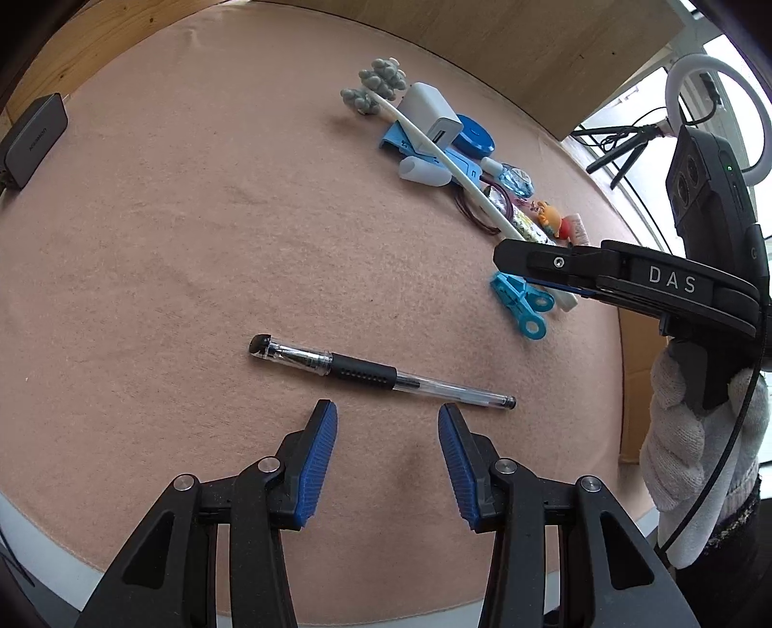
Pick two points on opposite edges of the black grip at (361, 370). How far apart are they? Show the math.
Physical size ≈ 3.0 cm
Edges: (331, 364), (396, 379)
Size in pixels = √((396 − 331)² + (379 − 364)²) = 67 px
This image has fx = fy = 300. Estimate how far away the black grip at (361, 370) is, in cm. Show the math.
Depth = focal length × physical size ÷ size in pixels = 300 × 3.0 ÷ 67 = 13.4 cm
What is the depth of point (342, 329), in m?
0.14
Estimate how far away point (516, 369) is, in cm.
17.8
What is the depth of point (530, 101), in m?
0.32
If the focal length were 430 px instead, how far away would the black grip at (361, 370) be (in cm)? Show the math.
Depth = focal length × physical size ÷ size in pixels = 430 × 3.0 ÷ 67 = 19.3 cm
